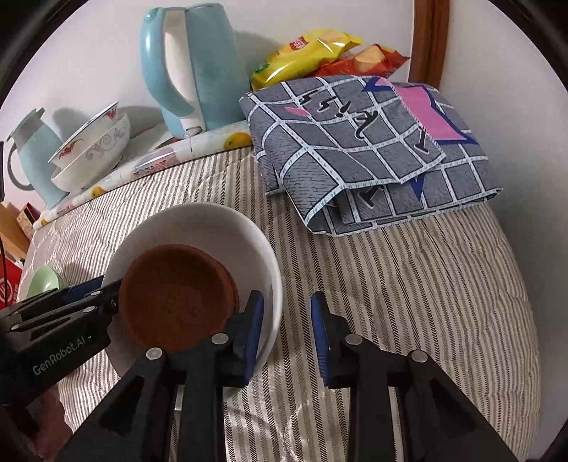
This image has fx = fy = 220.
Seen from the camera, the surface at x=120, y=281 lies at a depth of 0.108 meters.
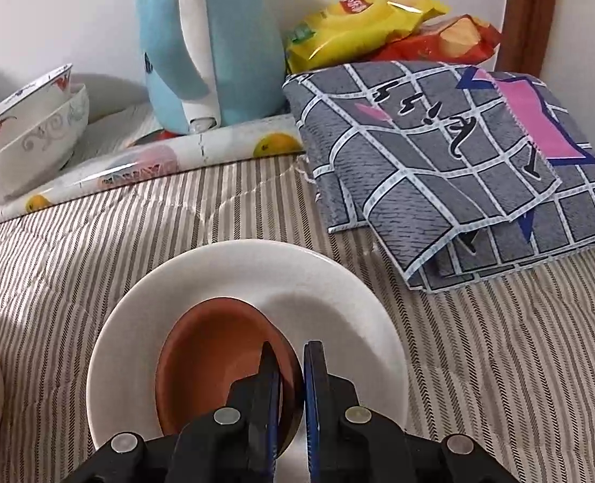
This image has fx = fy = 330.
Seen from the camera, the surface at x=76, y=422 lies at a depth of 0.144 meters.
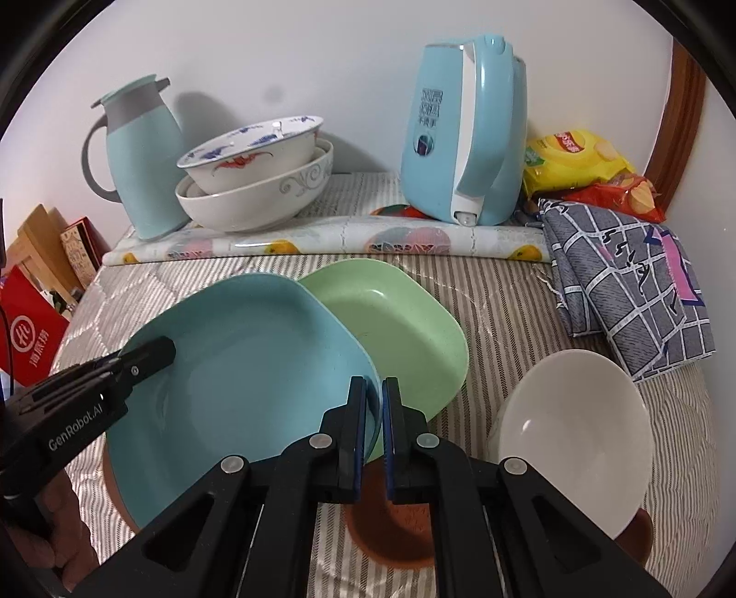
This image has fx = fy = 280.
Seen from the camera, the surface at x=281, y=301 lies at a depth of 0.162 meters.
